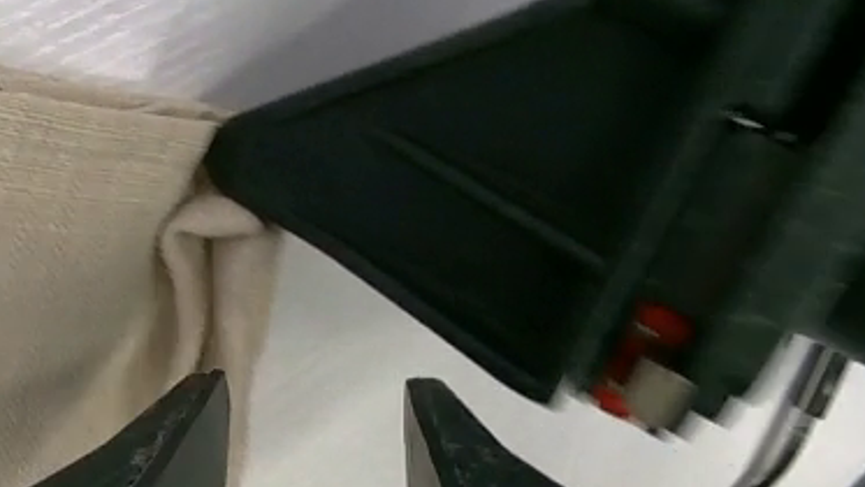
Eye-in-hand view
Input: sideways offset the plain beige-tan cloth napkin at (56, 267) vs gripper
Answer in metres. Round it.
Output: Left: 0.05 metres
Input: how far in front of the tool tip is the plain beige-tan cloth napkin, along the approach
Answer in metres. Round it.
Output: Roughly 0.03 metres
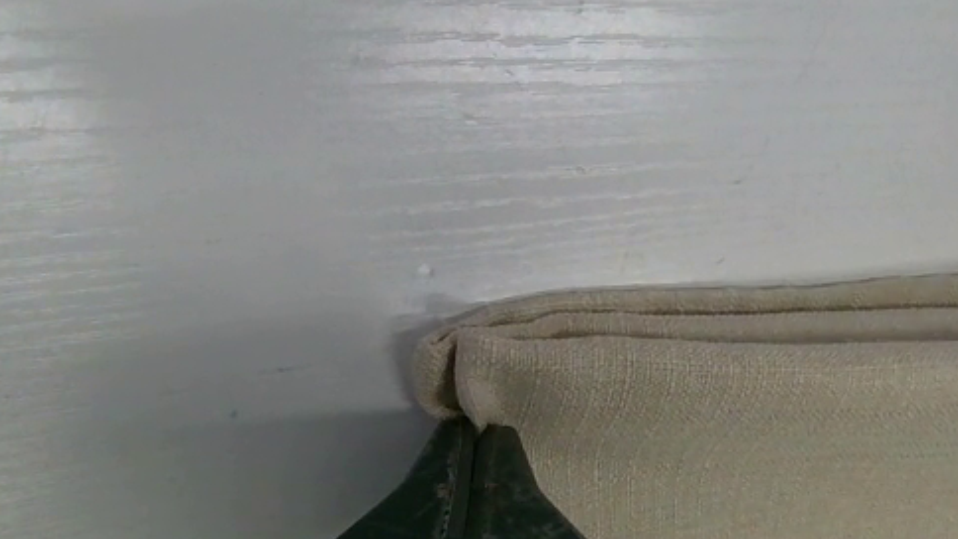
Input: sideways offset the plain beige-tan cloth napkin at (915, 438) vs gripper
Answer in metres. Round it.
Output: Right: 0.10 metres
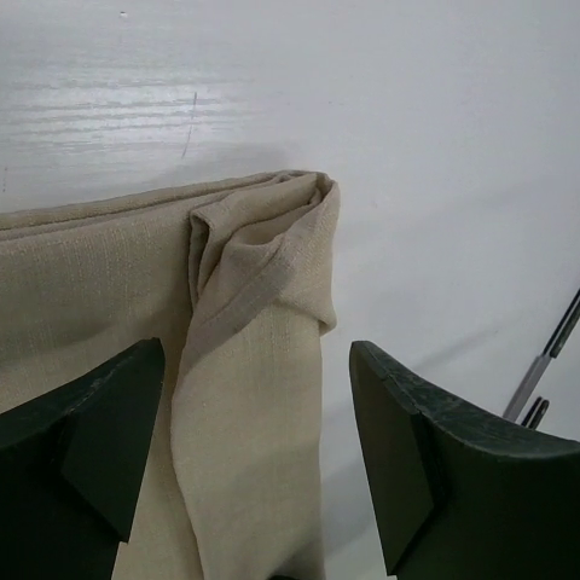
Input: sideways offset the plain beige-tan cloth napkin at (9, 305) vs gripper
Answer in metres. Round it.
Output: Left: 0.08 metres
